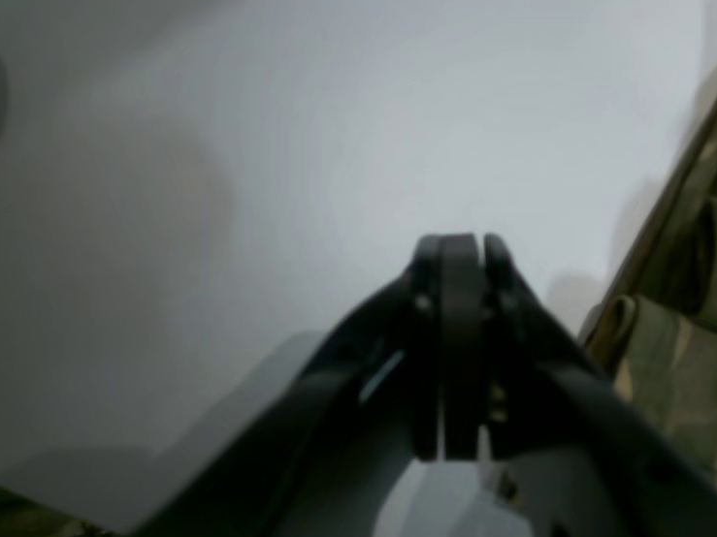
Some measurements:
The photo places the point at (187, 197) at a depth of twenty-two centimetres.
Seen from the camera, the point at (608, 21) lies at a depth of twenty-one centimetres.
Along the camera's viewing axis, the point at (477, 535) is seventeen centimetres out.
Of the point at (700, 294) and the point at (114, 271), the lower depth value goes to the point at (700, 294).
